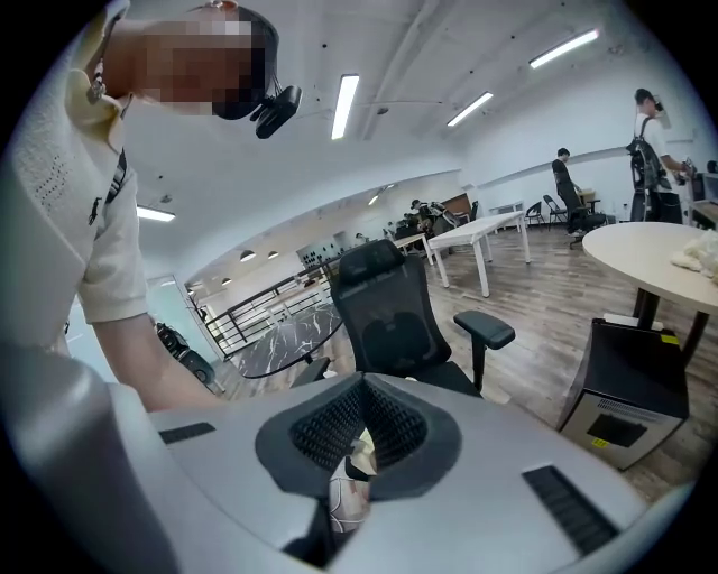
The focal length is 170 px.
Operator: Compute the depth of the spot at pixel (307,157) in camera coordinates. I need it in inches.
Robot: 128.4 in
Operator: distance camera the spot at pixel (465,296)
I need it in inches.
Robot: 82.3 in
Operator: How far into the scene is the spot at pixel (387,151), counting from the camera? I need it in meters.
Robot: 3.710 m
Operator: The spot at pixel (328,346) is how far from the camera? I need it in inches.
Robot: 92.8 in
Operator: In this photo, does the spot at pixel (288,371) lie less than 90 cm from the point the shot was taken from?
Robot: nope
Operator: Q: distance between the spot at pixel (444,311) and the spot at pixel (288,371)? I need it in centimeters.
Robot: 229.2 cm
